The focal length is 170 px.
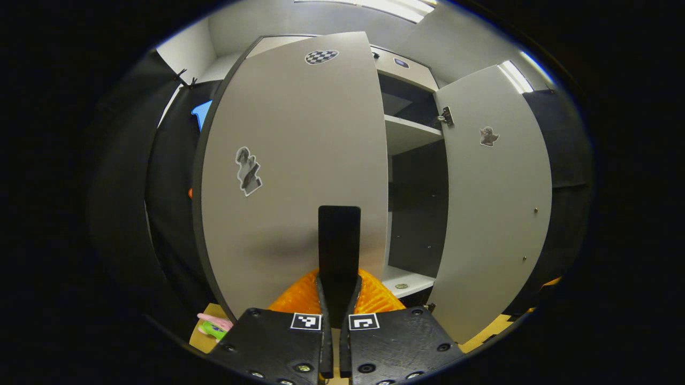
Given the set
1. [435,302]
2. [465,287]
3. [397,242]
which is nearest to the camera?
[465,287]

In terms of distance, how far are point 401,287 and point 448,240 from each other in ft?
0.584

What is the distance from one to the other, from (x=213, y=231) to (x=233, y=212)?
4.5cm

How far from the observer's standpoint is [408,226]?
0.492m

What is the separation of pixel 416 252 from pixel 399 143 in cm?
35.7

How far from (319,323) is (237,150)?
22.3 centimetres

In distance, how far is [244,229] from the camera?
0.191m

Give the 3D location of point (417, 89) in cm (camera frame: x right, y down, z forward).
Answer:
(19.7, -31.2, 33.0)

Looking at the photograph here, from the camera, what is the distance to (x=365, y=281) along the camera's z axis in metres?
0.120

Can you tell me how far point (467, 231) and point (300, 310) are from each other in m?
0.344

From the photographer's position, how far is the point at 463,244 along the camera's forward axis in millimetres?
281

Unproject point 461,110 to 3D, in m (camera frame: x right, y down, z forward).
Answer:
(0.257, -0.207, 0.257)

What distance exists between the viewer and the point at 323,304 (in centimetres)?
8.7

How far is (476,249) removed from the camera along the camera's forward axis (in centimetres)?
24.4

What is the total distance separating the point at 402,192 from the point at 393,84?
368 mm

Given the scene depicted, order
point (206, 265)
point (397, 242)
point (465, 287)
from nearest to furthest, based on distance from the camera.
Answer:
point (206, 265) → point (465, 287) → point (397, 242)

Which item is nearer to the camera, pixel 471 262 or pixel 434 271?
pixel 471 262

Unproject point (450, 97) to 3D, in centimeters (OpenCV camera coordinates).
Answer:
(25.2, -25.8, 27.3)

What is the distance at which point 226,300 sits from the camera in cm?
17.5

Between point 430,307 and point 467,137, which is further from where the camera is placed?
point 430,307

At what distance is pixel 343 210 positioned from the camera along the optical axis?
137mm

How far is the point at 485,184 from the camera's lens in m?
0.235

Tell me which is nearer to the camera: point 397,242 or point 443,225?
point 443,225
